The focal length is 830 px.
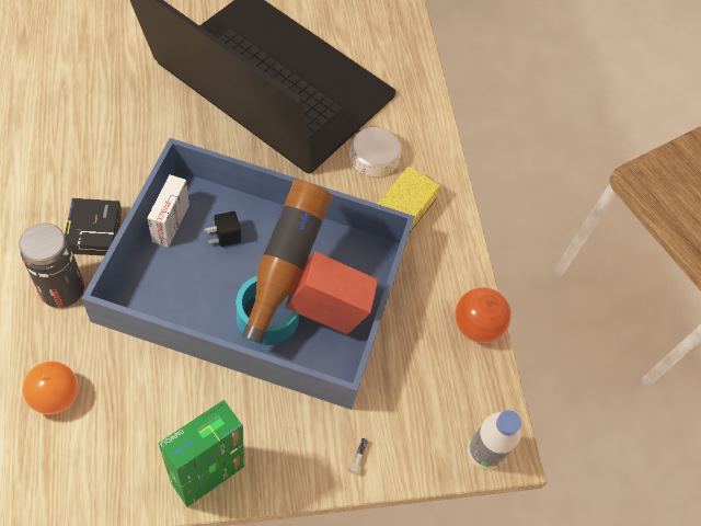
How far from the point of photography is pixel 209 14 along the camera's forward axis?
153.7 cm

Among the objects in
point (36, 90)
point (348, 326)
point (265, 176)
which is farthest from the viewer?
point (36, 90)

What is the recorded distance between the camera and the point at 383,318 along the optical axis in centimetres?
126.4

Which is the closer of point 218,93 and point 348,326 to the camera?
point 348,326

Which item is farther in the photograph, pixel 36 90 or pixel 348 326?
pixel 36 90

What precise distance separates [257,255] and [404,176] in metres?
0.27

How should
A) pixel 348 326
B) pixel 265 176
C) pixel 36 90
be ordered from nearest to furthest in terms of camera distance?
1. pixel 348 326
2. pixel 265 176
3. pixel 36 90

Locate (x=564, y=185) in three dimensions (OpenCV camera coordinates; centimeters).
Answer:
(64.8, -23.4, 252.0)

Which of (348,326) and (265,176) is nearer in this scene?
(348,326)

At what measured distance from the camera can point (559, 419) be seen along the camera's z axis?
7.032ft

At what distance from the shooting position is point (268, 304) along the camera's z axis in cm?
115.0

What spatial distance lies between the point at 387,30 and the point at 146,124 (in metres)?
0.49

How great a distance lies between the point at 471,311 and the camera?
120.7cm

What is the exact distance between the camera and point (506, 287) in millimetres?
2321

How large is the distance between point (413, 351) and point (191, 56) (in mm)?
580

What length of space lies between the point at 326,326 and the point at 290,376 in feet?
0.40

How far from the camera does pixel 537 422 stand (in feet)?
7.00

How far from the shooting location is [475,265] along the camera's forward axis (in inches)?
52.27

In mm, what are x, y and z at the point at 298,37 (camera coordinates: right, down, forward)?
(-95, -409, 1515)

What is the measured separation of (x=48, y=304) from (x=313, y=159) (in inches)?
18.72

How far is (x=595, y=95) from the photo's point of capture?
8.908 feet

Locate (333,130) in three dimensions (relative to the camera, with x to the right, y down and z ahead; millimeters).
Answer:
(-29, -225, 1417)

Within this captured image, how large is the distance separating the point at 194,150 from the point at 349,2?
50.1 centimetres
